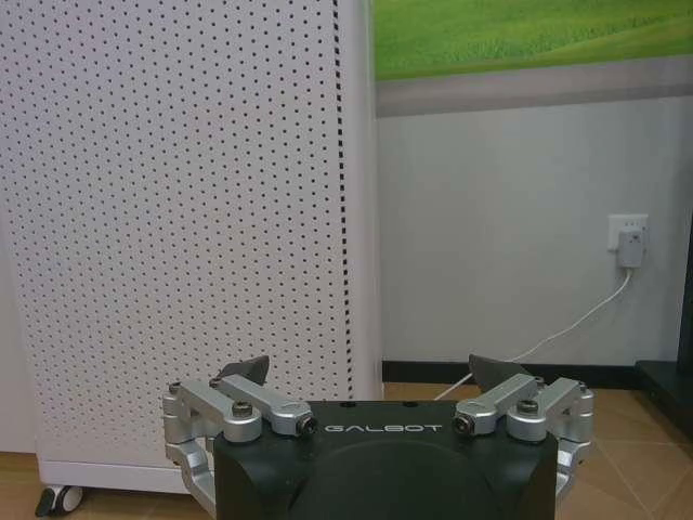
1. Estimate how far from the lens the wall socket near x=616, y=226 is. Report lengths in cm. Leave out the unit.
99.1
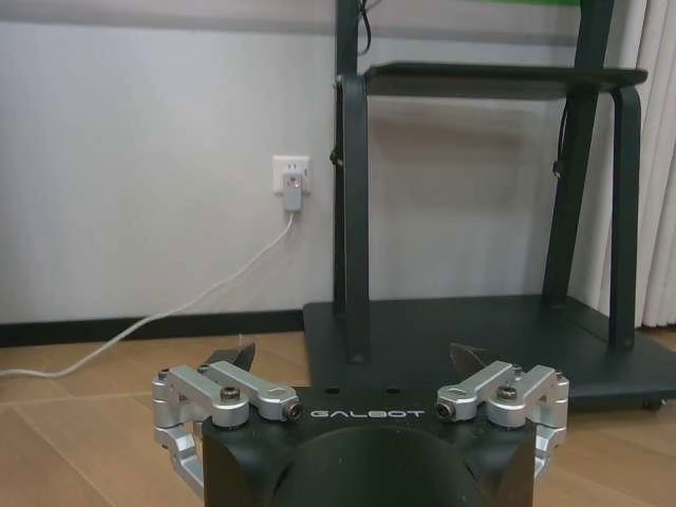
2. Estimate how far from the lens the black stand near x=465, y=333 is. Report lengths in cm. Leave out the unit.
86.6
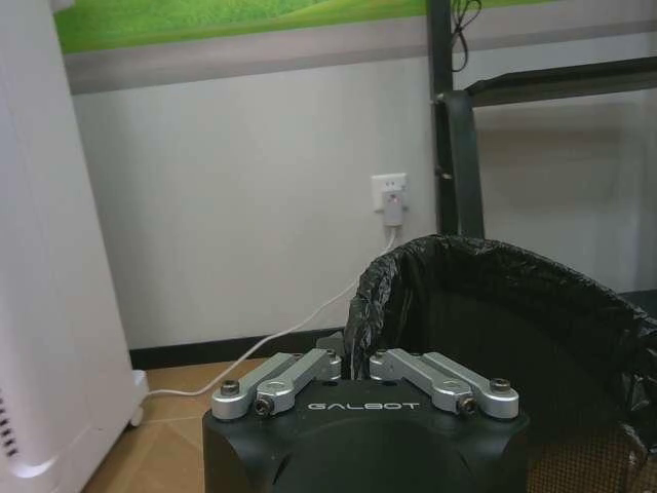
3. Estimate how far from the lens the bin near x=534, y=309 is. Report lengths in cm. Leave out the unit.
26.8
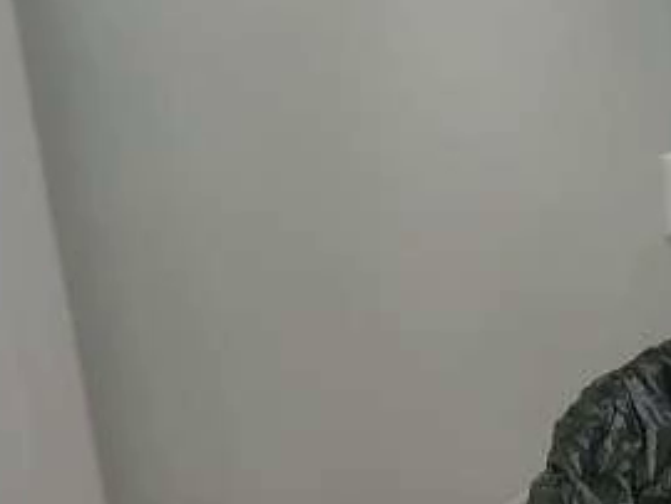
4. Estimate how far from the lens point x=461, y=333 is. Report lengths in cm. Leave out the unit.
98.2
